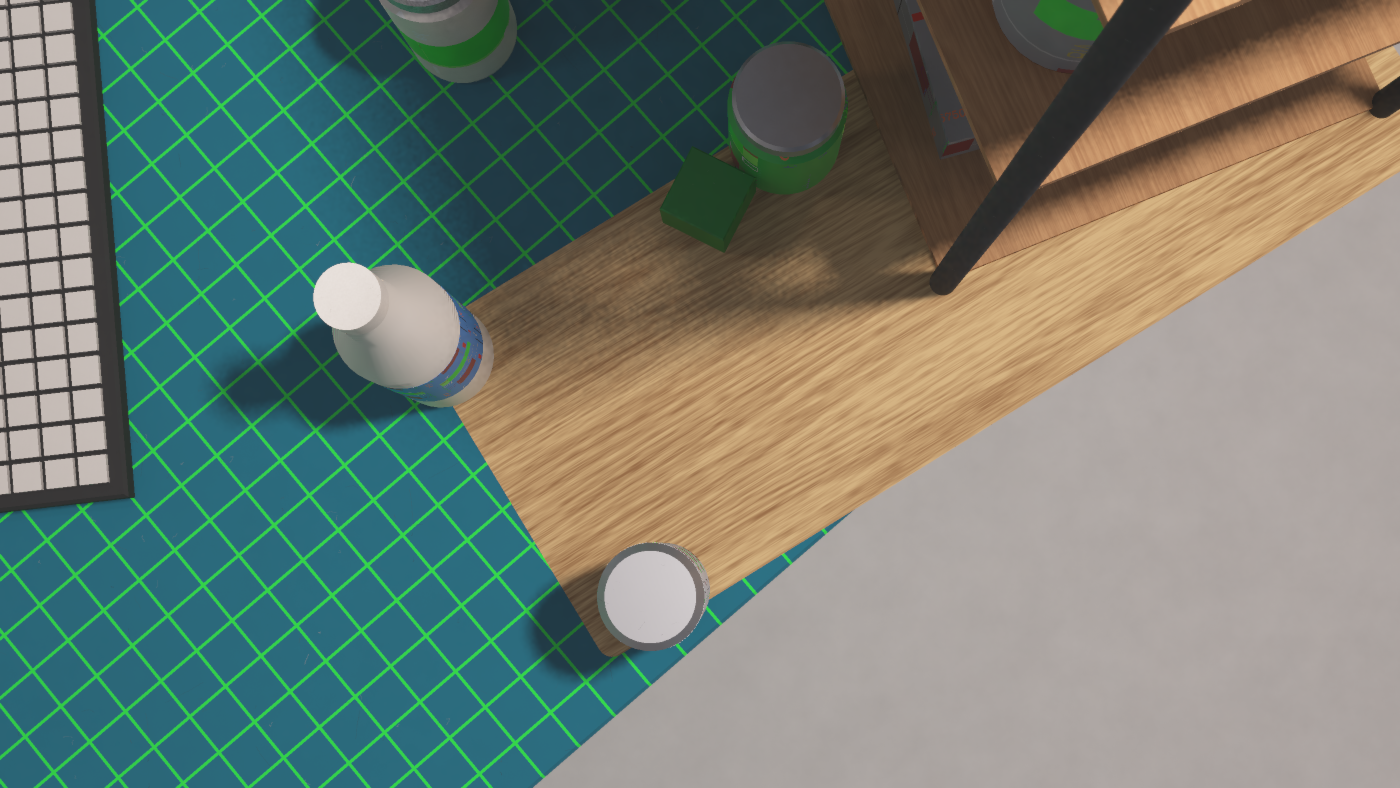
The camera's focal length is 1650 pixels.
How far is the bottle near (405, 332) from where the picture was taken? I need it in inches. The depth is 30.8 inches.
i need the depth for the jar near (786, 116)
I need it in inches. Roughly 34.0 inches from the viewpoint.
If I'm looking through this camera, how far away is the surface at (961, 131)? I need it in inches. That's 36.1 inches.
